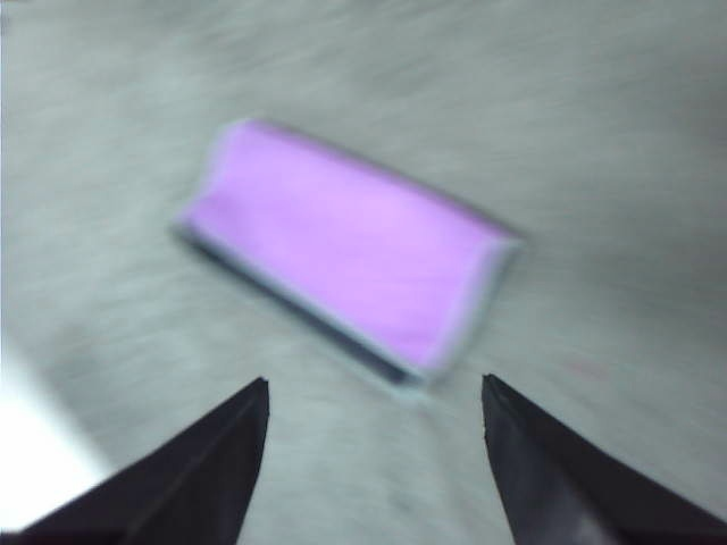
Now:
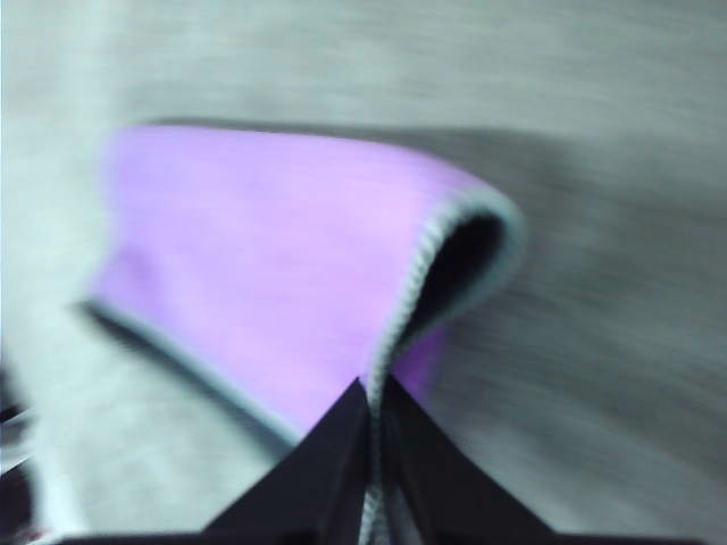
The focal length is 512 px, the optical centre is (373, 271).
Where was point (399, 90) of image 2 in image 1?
[437, 175]
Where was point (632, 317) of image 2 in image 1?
[514, 285]
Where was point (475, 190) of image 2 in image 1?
[466, 227]
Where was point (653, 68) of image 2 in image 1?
[539, 206]
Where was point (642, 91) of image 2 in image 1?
[534, 212]
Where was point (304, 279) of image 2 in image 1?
[364, 245]
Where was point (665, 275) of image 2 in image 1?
[527, 273]
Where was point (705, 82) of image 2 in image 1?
[553, 216]
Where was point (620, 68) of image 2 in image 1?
[529, 202]
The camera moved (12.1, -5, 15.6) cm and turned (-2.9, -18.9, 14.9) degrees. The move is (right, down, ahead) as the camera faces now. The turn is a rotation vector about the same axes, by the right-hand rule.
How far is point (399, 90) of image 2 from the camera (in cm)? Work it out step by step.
Same point in image 1: (437, 175)
Lens distortion: small
Without the rotation = (437, 175) rotated by (2.9, 18.9, -14.9) degrees = (588, 99)
Parallax in x = 588 − 399 = 189 px
Pixels from centre = 588 − 373 = 215 px
Depth = (focal length × move right − pixels from centre × move ahead) / parallax = (512 × 12.1 − 215 × 15.6) / 189 = (6195.2 − 3354) / 189 = 2841.2 / 189 = 15.0 cm
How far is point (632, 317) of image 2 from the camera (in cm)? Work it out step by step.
Same point in image 1: (514, 285)
Lens distortion: small
Without the rotation = (514, 285) rotated by (2.9, 18.9, -14.9) degrees = (716, 192)
Parallax in y = 192 − 317 = -125 px
Pixels from centre = 192 − 271 = -79 px
Depth = (focal length × move down − pixels from centre × move ahead) / parallax = (512 × (-5) − (-79) × 15.6) / (-125) = (-2560 − (-1232.4)) / (-125) = -1327.6 / (-125) = 10.6 cm
